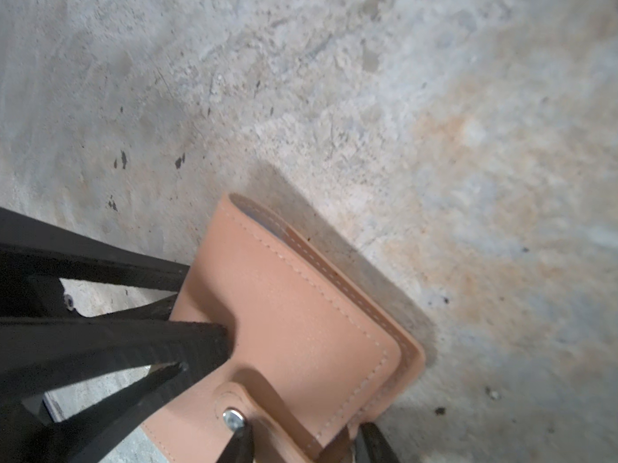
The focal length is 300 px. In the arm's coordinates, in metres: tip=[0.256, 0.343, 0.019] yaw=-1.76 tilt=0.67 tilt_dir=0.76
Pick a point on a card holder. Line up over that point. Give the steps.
Card holder: pixel (298, 325)
Going straight down, the gripper lands at: (301, 442)
Offset right in the image: about 0.000 m
Offset up in the image: about 0.036 m
Image right, in the arm's axes = (cos(yaw), sin(yaw)) = (cos(-1.76), sin(-1.76)) = (-0.188, -0.982)
Image up, in the arm's axes = (-sin(yaw), cos(yaw)) = (0.982, -0.188)
Move = offset right * image right + offset up * image up = 0.000 * (-0.188, -0.982) + 0.036 * (0.982, -0.188) = (0.035, -0.007) m
Target = tip + move = (0.256, 0.343) + (0.035, -0.007) = (0.291, 0.336) m
Length of the move = sqrt(0.035^2 + (-0.007)^2) = 0.036 m
Lined up to begin with (within 0.02 m)? 0.036 >= 0.02, so no
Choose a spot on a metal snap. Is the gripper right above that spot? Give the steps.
Metal snap: pixel (233, 417)
Going straight down, the gripper lands at: (301, 442)
Offset right in the image: about -0.020 m
Offset up in the image: about 0.006 m
Image right, in the arm's axes = (cos(yaw), sin(yaw)) = (cos(-1.76), sin(-1.76)) = (-0.188, -0.982)
Image up, in the arm's axes = (-sin(yaw), cos(yaw)) = (0.982, -0.188)
Move = offset right * image right + offset up * image up = -0.020 * (-0.188, -0.982) + 0.006 * (0.982, -0.188) = (0.010, 0.019) m
Target = tip + move = (0.256, 0.343) + (0.010, 0.019) = (0.266, 0.362) m
Length of the move = sqrt(0.010^2 + 0.019^2) = 0.021 m
Lined up (within 0.02 m)? 0.021 >= 0.02, so no
